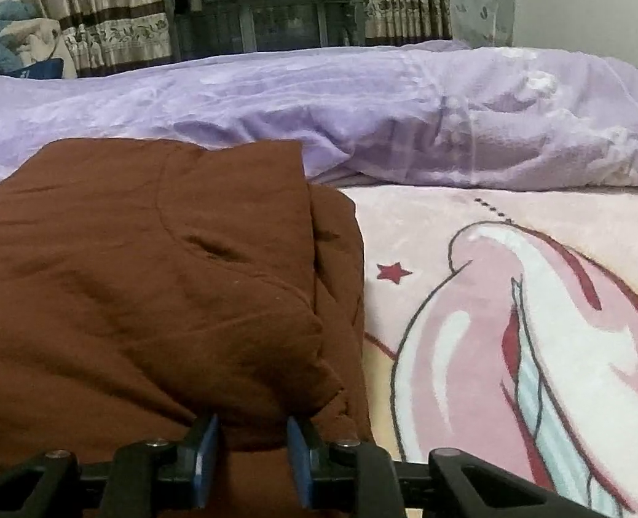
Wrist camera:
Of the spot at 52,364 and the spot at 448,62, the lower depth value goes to the spot at 52,364.
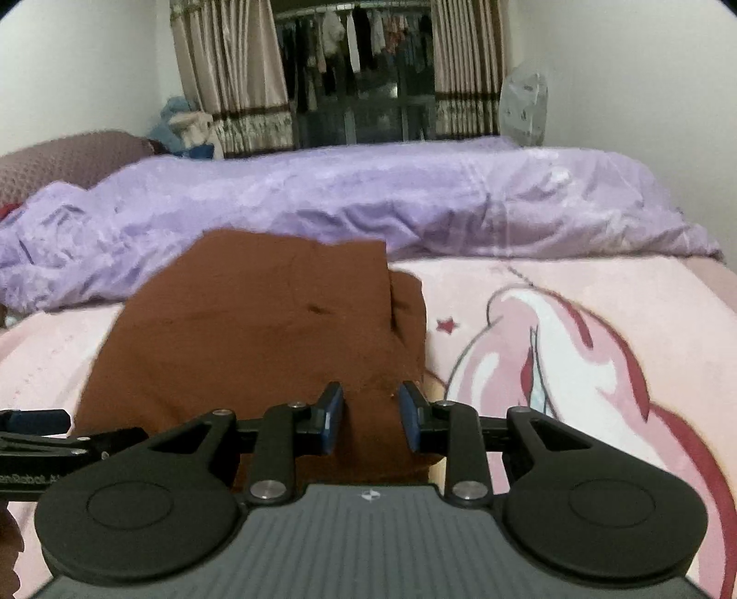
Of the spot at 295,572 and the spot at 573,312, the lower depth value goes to the spot at 295,572.
